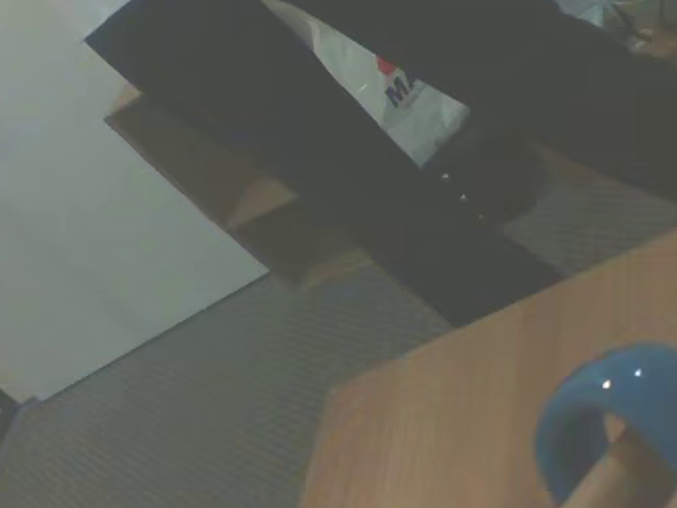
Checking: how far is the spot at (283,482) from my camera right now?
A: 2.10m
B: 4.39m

A: 2.10m

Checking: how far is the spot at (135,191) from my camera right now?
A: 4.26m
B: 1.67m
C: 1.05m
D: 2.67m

D: 2.67m

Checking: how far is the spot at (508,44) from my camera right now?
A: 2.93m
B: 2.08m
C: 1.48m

C: 1.48m

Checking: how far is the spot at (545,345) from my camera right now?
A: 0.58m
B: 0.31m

A: 0.58m

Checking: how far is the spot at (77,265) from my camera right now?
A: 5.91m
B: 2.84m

B: 2.84m

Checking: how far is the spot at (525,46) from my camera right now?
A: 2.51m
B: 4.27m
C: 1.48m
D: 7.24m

C: 1.48m

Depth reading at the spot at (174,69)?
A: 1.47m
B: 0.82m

A: 1.47m

